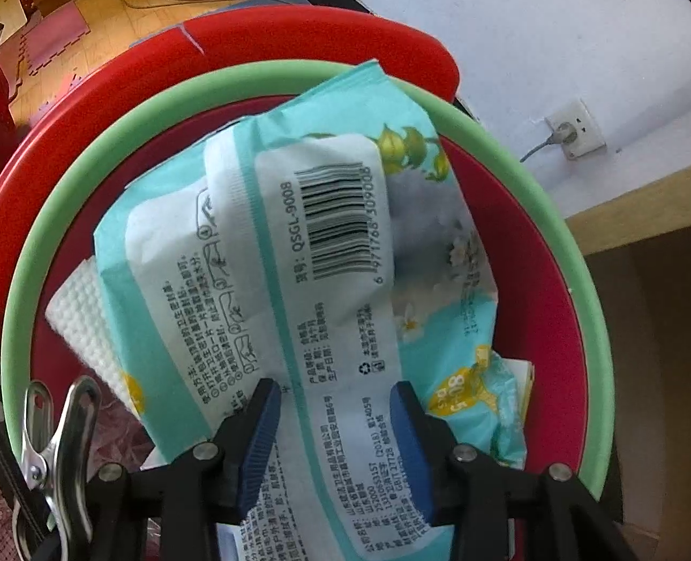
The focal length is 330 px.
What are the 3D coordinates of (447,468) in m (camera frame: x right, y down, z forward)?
(0.026, 0.046, 0.069)

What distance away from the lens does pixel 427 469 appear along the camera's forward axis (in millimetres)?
71

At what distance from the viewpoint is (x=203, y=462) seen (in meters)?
0.066

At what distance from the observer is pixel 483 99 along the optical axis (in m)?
0.499

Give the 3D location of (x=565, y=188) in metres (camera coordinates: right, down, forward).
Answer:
(0.366, -0.160, 0.444)

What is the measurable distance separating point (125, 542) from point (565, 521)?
0.320 ft

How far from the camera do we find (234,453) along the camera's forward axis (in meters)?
0.073

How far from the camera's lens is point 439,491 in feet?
0.211

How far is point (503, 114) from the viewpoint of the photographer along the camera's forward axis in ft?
1.580

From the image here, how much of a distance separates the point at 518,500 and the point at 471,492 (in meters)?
0.016

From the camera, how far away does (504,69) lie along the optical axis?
0.412m

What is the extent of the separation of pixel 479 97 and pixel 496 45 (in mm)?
126

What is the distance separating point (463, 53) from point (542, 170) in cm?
25.3

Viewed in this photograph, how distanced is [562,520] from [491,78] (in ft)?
1.997

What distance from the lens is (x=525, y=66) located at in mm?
371

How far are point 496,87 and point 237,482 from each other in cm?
62.1

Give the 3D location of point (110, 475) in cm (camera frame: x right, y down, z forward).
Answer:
(-5.9, 4.8, 5.5)

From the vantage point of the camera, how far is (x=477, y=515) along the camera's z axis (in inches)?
1.98
